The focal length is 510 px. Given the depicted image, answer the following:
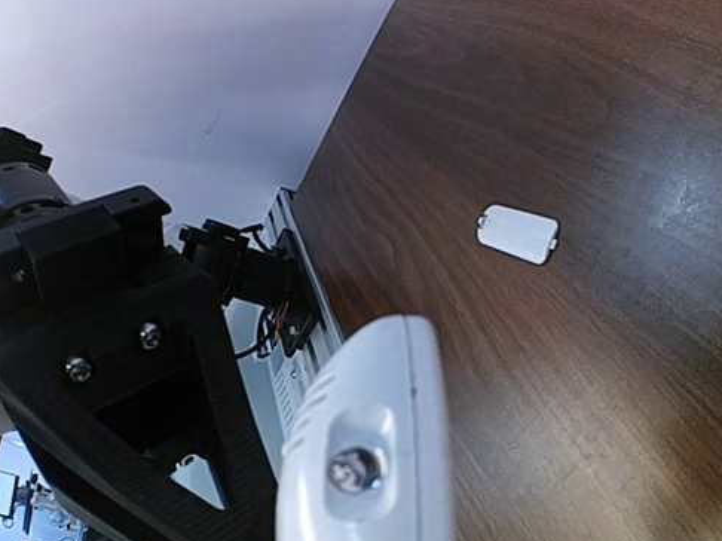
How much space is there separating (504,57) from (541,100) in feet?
0.241

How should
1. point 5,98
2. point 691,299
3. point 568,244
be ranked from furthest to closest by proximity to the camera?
point 5,98 > point 568,244 > point 691,299

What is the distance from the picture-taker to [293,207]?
70.4 centimetres

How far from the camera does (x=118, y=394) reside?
112 mm

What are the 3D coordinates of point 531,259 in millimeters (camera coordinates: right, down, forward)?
(101, -6, 289)

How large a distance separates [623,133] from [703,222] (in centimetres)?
7.8

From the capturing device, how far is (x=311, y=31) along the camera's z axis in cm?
63.6

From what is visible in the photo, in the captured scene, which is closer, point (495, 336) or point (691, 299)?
point (691, 299)

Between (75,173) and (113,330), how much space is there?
2.264 feet

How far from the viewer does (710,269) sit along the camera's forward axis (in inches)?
7.40

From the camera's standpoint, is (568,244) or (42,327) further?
(568,244)

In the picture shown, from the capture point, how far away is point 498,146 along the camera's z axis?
0.348 metres

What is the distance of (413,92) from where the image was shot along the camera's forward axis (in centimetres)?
48.4

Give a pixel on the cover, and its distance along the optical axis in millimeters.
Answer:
(517, 232), 305 millimeters

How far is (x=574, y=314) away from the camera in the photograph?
0.252 meters

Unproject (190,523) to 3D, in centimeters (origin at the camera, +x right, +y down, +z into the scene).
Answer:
(-3.4, 5.2, 9.0)

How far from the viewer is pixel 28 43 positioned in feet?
1.775

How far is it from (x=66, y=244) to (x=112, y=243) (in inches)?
0.49
